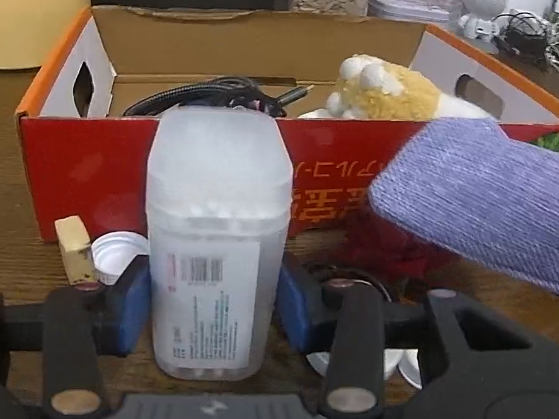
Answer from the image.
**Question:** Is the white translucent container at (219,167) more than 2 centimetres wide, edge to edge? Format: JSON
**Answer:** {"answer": true}

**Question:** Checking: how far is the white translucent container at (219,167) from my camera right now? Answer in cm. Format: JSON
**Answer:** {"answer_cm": 13.3}

